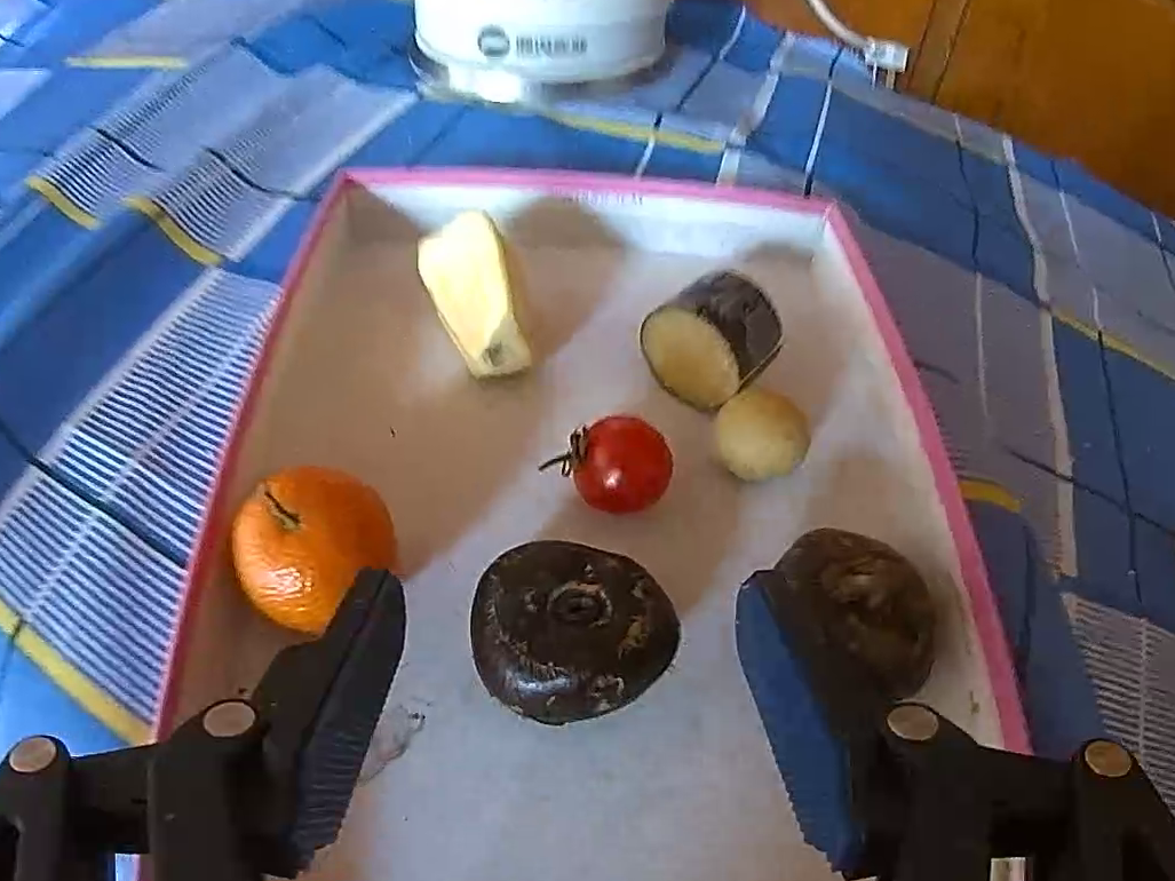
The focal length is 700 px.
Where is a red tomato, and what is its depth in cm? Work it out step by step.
Location: (624, 465)
Edge pixels: (579, 429), (659, 500)
Span in pixels = √((659 − 579)² + (500 − 429)²) = 107 px
Physical span ≈ 2.8 cm
Depth = focal length × physical span ÷ span in pixels = 700 × 2.8 ÷ 107 = 18.3 cm
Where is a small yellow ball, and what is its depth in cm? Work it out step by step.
Location: (761, 435)
Edge pixels: (724, 468), (794, 404)
Span in pixels = √((794 − 724)² + (468 − 404)²) = 95 px
Physical span ≈ 2.6 cm
Depth = focal length × physical span ÷ span in pixels = 700 × 2.6 ÷ 95 = 19.2 cm
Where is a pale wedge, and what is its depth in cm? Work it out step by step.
Location: (475, 292)
Edge pixels: (453, 219), (491, 380)
Span in pixels = √((491 − 453)² + (380 − 219)²) = 165 px
Physical span ≈ 5.2 cm
Depth = focal length × physical span ÷ span in pixels = 700 × 5.2 ÷ 165 = 22.1 cm
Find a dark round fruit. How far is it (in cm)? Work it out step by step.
Location: (577, 642)
Edge pixels: (470, 633), (680, 633)
Span in pixels = 680 − 470 = 210 px
Physical span ≈ 4.5 cm
Depth = focal length × physical span ÷ span in pixels = 700 × 4.5 ÷ 210 = 15.0 cm
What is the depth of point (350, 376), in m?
0.212
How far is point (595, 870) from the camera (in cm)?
12.9
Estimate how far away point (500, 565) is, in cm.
15.3
